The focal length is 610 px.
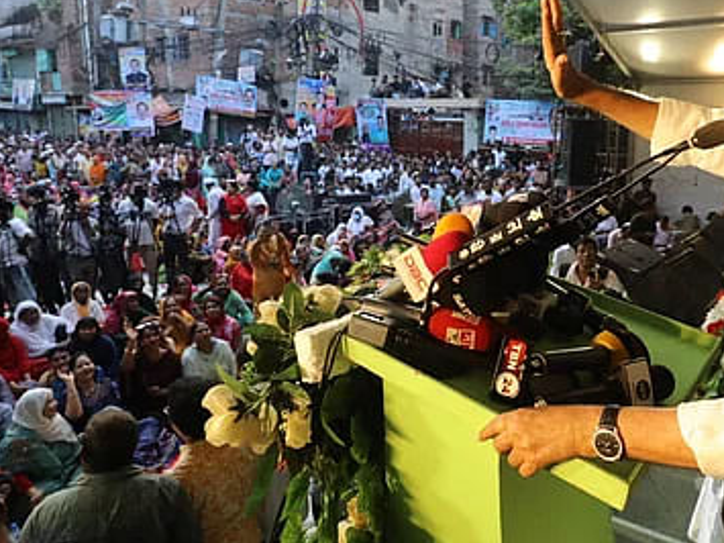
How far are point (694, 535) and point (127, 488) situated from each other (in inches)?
79.4

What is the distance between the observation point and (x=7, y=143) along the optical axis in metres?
20.6

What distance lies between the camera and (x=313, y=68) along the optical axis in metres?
23.3

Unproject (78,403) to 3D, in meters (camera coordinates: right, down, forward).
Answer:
(-1.99, 0.92, 4.95)

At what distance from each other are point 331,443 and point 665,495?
5.68 feet

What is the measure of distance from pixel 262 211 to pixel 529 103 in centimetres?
831

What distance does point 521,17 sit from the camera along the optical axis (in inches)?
545

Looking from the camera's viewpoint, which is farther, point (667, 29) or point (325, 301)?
point (667, 29)

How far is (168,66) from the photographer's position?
2395cm

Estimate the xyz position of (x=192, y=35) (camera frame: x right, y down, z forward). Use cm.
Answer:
(-606, -873, 2300)

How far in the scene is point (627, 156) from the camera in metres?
10.9

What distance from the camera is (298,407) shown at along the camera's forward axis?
127 cm

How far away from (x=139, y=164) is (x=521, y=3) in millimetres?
10595

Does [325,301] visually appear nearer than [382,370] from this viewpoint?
No

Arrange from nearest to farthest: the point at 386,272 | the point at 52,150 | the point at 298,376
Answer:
the point at 298,376 → the point at 386,272 → the point at 52,150

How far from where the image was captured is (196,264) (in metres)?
9.87

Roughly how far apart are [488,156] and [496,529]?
17.2 meters

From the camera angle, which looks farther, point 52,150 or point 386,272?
point 52,150

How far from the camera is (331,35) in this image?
77.3 ft

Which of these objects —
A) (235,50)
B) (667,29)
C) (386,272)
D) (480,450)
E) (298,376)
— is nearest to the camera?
(480,450)

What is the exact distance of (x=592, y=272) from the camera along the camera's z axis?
5.31 metres

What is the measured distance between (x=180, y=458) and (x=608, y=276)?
409 cm

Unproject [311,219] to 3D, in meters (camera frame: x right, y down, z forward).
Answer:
(-1.06, -1.21, 14.07)
